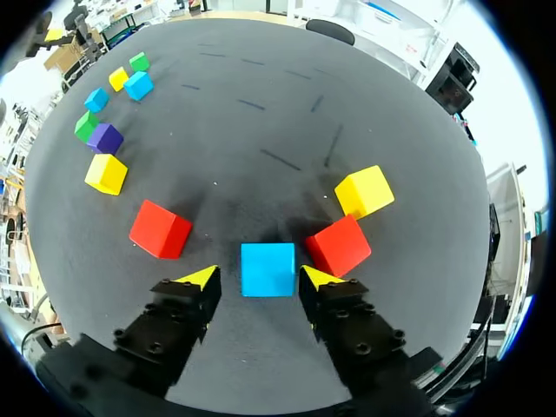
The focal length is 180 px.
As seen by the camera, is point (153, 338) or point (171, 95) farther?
point (171, 95)

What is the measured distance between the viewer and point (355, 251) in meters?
0.098

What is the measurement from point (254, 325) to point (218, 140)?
0.508 feet

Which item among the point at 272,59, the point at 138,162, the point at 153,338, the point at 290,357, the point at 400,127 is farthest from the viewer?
the point at 272,59

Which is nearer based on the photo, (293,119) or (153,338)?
(153,338)

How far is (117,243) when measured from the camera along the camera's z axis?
0.123m

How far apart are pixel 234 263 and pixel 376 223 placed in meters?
0.119

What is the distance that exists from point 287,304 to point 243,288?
4.5 cm

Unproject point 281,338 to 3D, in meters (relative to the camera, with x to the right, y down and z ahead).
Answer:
(0.011, 0.100, 0.108)

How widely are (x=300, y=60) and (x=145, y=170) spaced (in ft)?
0.807

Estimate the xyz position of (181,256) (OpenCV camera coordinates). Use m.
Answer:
(-0.064, 0.041, 0.124)

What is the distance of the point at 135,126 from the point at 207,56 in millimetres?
157

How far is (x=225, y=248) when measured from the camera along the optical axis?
0.417 ft

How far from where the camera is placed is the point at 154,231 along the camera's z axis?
0.323 feet

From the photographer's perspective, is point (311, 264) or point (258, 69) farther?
point (258, 69)

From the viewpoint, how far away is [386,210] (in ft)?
0.457

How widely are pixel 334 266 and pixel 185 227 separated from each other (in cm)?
10.1

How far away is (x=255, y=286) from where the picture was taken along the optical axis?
9.2 cm

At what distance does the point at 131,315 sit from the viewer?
10.4cm

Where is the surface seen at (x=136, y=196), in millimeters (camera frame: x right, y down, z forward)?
(-117, -5, 136)

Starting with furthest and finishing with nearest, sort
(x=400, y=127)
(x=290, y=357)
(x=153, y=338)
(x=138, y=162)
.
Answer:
(x=400, y=127), (x=138, y=162), (x=290, y=357), (x=153, y=338)

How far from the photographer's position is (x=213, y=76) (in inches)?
7.33

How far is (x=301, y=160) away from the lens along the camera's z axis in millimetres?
150
